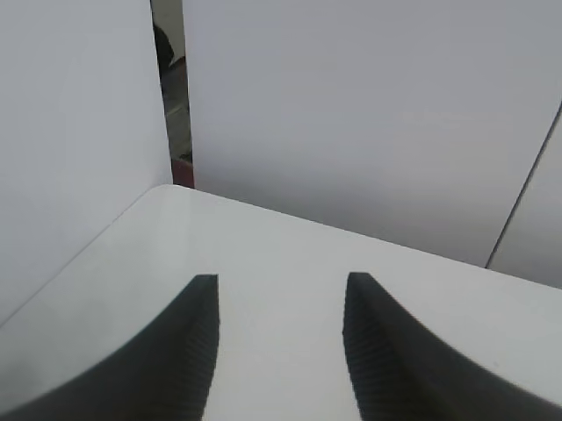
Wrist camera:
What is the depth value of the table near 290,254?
About 466 millimetres.

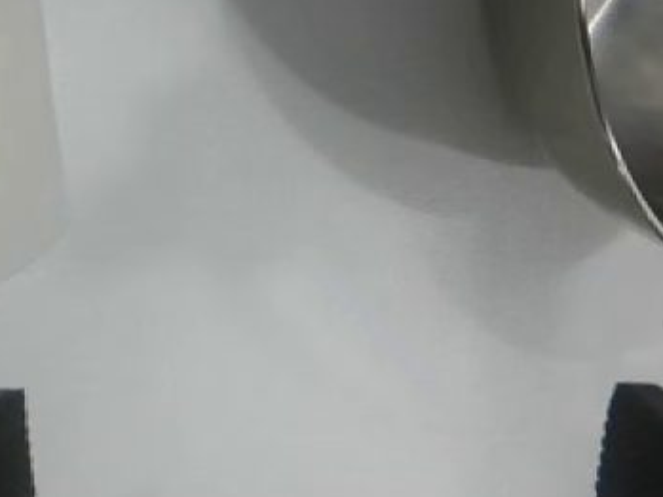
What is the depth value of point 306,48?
About 323 millimetres.

